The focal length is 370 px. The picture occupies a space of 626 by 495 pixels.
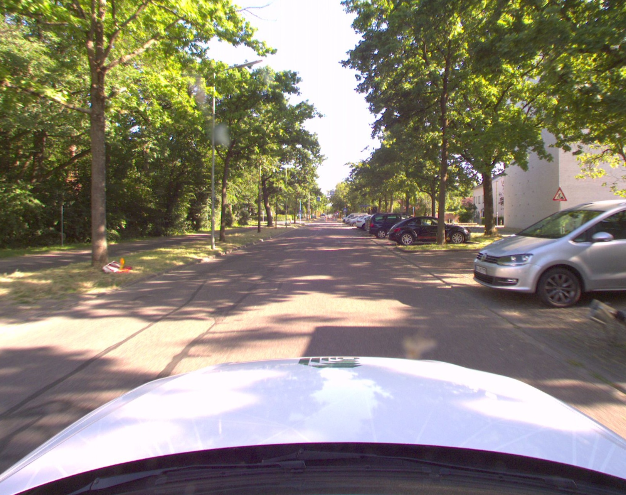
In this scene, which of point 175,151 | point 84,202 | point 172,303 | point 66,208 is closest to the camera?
point 172,303

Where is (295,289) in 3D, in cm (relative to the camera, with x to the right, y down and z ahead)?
(-36, 86, 793)

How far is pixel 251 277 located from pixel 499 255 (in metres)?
6.00

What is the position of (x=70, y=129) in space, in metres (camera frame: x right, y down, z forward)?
(-9.20, -4.42, 14.16)

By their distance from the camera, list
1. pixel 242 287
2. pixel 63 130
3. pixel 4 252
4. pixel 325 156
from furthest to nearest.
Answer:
pixel 325 156 > pixel 4 252 > pixel 63 130 > pixel 242 287

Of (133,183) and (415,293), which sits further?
(133,183)

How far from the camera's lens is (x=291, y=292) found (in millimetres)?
7657

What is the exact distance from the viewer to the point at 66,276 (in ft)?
30.8

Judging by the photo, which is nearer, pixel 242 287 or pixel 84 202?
pixel 242 287

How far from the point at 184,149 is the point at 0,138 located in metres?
9.53

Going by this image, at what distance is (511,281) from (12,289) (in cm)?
968

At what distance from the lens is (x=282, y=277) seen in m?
9.71

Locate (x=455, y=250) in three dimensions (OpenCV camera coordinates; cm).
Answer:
(581, 10, 1512)

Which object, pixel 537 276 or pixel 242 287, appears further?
pixel 242 287

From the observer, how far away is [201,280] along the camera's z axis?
9.73 m

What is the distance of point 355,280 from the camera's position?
29.4ft

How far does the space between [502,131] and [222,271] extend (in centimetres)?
1098

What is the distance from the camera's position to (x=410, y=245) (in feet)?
57.1

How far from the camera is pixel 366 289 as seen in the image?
7.78 m

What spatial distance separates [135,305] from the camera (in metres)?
7.04

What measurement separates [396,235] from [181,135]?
16.7 meters

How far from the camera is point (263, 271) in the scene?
10.9 meters

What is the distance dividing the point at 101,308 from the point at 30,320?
99 cm
